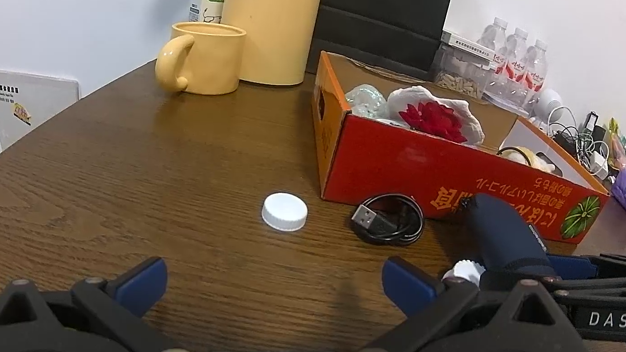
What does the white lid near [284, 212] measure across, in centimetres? About 2.9 cm.
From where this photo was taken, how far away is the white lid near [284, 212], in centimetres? About 21.9 cm.
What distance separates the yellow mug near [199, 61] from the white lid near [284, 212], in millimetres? About 242 mm.
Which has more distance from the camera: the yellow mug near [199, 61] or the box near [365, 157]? The yellow mug.
